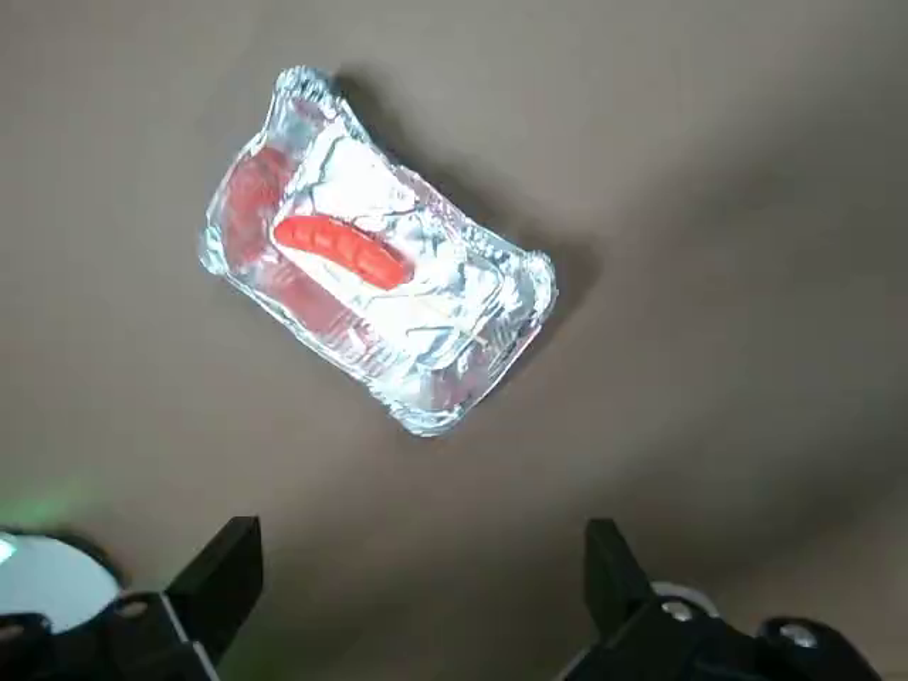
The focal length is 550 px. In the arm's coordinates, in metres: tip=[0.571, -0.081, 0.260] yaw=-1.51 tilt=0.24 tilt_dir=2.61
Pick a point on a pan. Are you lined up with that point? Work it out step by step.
Pan: pixel (468, 304)
Where the gripper would land: (497, 309)
Offset right in the picture ≈ -0.021 m
Offset up in the picture ≈ 0.002 m
Picture right, in the arm's axes = (cos(yaw), sin(yaw)) = (cos(-1.51), sin(-1.51)) = (0.061, -0.998)
Picture up, in the arm's axes = (-sin(yaw), cos(yaw)) = (0.998, 0.061)
Move = offset right × picture right + offset up × picture up = -0.021 × (0.061, -0.998) + 0.002 × (0.998, 0.061) = (0.001, 0.021) m
Goal = tip + move = (0.571, -0.081) + (0.001, 0.021) = (0.572, -0.060) m
Distance to move = √(0.001² + 0.021²) = 0.021 m
Lined up (within 0.02 m)? 0.021 ≥ 0.02, so no
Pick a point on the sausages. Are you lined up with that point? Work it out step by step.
Sausages: pixel (338, 251)
Where the gripper would land: (497, 309)
Offset right in the picture ≈ -0.117 m
Offset up in the picture ≈ 0.038 m
Picture right, in the arm's axes = (cos(yaw), sin(yaw)) = (cos(-1.51), sin(-1.51)) = (0.061, -0.998)
Picture up, in the arm's axes = (-sin(yaw), cos(yaw)) = (0.998, 0.061)
Move = offset right × picture right + offset up × picture up = -0.117 × (0.061, -0.998) + 0.038 × (0.998, 0.061) = (0.031, 0.119) m
Goal = tip + move = (0.571, -0.081) + (0.031, 0.119) = (0.602, 0.038) m
Distance to move = √(0.031² + 0.119²) = 0.123 m
Lined up (within 0.02 m)? 0.123 ≥ 0.02, so no
